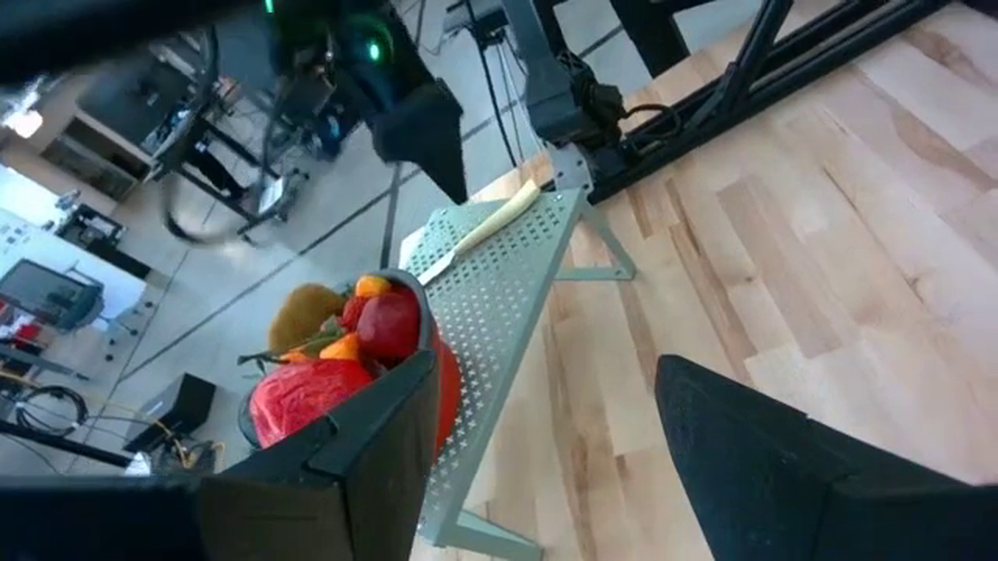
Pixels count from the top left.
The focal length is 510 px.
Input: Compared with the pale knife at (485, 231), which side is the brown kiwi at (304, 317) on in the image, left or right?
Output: left
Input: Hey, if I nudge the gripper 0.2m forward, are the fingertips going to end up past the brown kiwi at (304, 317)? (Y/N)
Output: N.
